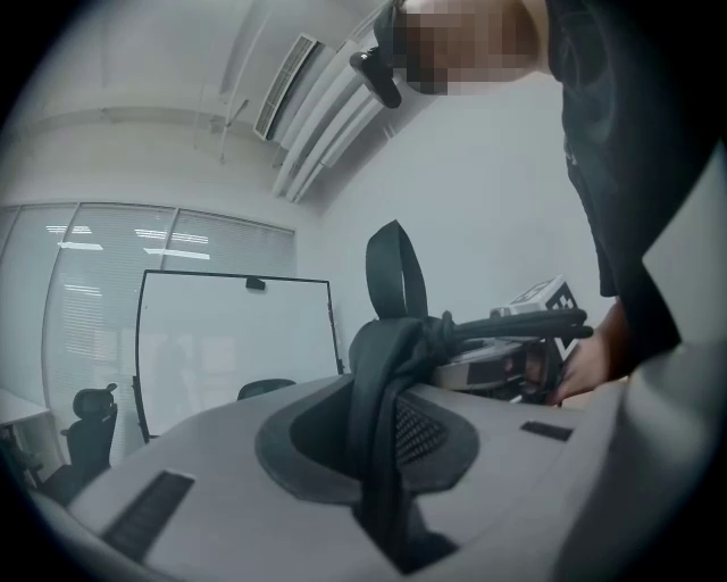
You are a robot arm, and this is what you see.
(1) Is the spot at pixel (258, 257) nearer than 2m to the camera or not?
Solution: Yes.
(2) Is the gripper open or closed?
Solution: Can't tell; no jaws clearly visible
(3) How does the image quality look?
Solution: Slightly hazy, with fisheye distortion and dark corners
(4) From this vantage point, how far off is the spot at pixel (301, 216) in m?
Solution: 1.662m.
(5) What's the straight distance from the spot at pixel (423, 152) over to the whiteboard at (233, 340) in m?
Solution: 1.650m.
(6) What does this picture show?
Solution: A fisheye view of an office-like room with a person in dark clothing leaning over at the right, a grey and black object with a strap in the foreground, and a whiteboard and chairs behind.
